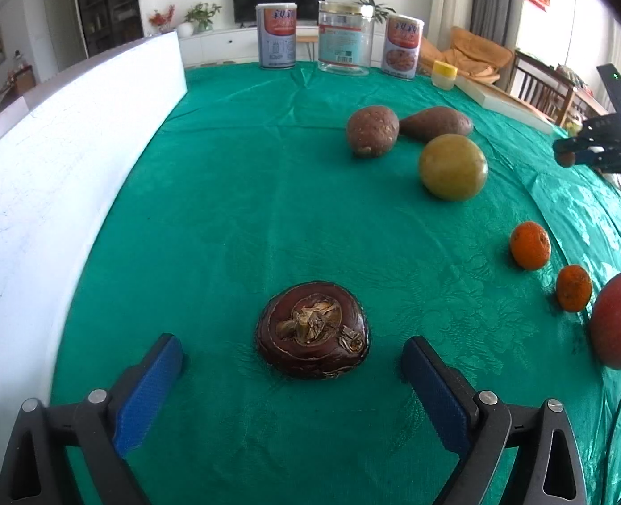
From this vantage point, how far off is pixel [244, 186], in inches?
7.0 inches from the camera.
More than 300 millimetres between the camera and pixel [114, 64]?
no
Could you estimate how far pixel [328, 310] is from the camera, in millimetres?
Pixel [328, 310] sits about 101 millimetres away.
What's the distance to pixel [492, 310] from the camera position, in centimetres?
Maybe 12.8 centimetres.
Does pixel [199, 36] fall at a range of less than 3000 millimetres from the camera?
yes
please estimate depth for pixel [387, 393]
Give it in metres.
Depth: 0.102 metres.
